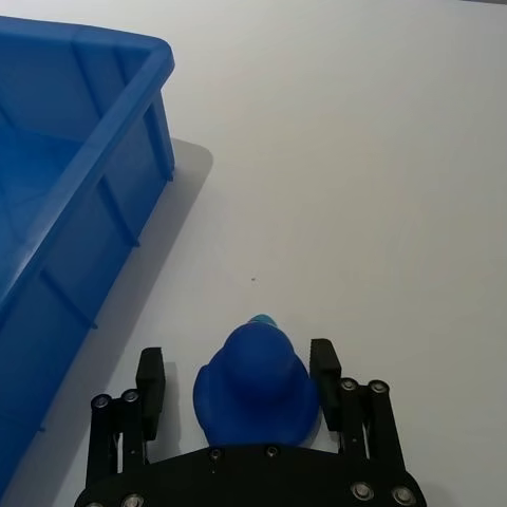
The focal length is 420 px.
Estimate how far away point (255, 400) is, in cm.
14.1
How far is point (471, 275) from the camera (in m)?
0.20
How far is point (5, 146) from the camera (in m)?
0.26
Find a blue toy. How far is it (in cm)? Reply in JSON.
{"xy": [257, 394], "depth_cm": 13.9}
